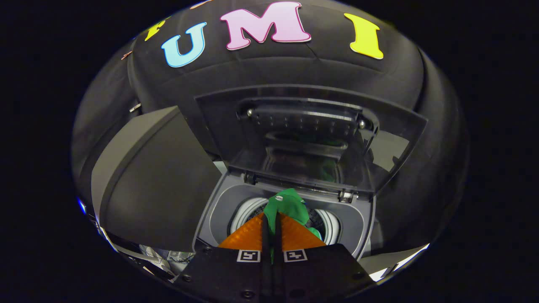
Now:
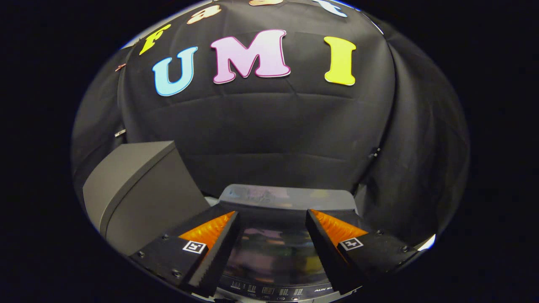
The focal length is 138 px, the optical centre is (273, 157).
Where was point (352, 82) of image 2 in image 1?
[380, 56]
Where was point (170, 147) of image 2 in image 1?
[174, 112]
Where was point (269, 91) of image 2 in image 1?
[288, 55]
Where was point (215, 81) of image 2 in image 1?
[229, 47]
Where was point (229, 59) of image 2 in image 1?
[242, 28]
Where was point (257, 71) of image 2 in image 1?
[274, 37]
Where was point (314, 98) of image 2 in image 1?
[339, 65]
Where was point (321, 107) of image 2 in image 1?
[346, 74]
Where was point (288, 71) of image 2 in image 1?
[308, 37]
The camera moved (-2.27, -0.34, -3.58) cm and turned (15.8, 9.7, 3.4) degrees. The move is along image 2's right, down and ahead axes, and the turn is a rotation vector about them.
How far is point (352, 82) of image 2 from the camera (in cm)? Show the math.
In image 1: (380, 56)
Lens distortion: too large to triangulate
Depth ~ 49.3 cm
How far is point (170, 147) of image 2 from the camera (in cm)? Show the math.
In image 1: (174, 112)
Lens distortion: too large to triangulate
Depth ~ 21.5 cm
